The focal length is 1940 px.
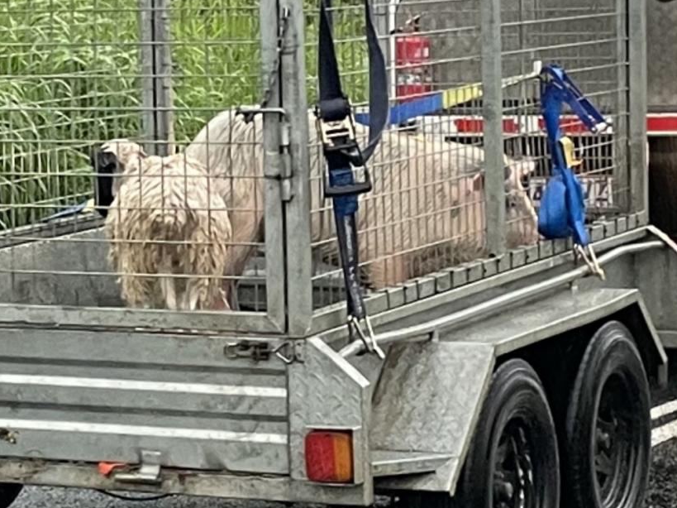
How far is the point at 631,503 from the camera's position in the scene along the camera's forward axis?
7239 millimetres

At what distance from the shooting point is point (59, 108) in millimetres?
6511

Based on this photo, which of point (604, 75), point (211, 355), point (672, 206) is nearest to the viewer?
point (211, 355)

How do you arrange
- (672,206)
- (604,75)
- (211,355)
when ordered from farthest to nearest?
(672,206) → (604,75) → (211,355)

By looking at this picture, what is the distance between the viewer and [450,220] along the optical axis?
21.3ft

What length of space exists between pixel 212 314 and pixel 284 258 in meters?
0.27

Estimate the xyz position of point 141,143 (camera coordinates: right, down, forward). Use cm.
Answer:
(-61, -35, 609)

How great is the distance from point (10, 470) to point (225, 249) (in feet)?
3.03

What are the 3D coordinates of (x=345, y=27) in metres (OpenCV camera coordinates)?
(0.02, -0.68, 5.88)

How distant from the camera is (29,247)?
269 inches

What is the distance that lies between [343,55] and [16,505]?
9.74ft

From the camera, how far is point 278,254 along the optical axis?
5445mm

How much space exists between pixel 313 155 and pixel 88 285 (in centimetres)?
134

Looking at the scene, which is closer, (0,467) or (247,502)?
(0,467)

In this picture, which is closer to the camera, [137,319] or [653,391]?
[137,319]

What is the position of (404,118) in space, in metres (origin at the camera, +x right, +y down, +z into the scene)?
(0.21, -0.44, 6.28)

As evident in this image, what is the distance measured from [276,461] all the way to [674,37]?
478 cm

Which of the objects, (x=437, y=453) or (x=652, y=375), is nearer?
(x=437, y=453)

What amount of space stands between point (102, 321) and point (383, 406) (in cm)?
87

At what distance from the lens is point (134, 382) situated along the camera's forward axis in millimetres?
5659

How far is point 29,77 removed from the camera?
627 cm

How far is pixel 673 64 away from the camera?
963cm

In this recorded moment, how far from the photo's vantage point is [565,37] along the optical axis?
7305mm
